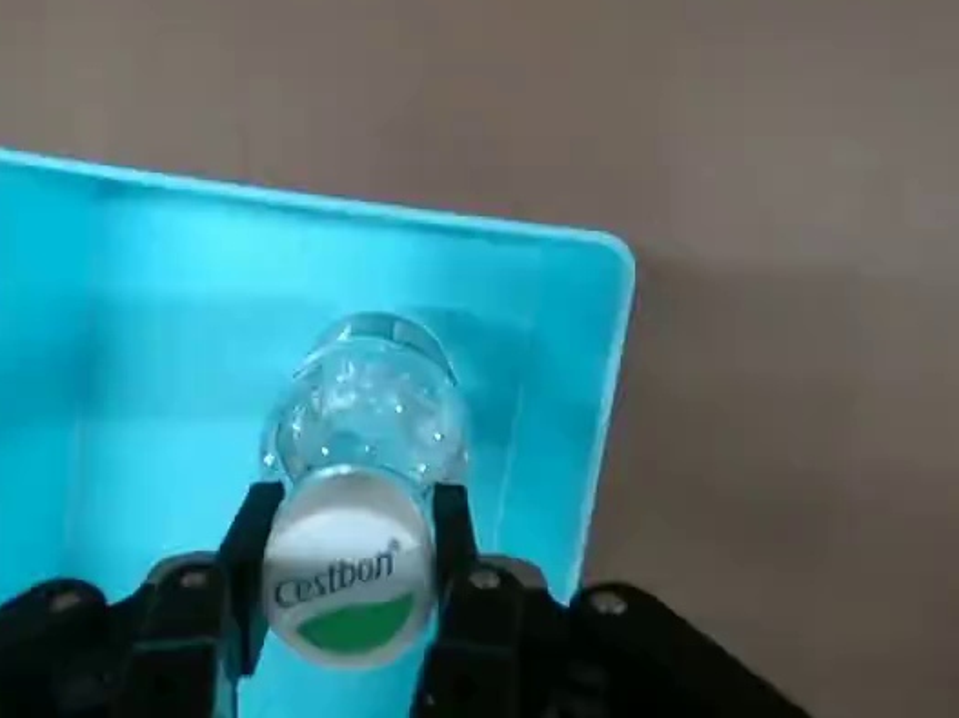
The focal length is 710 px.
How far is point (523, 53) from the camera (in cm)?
33.6
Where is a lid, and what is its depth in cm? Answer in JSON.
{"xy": [348, 591], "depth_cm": 12.3}
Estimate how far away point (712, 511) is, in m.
0.366
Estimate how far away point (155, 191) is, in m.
0.337
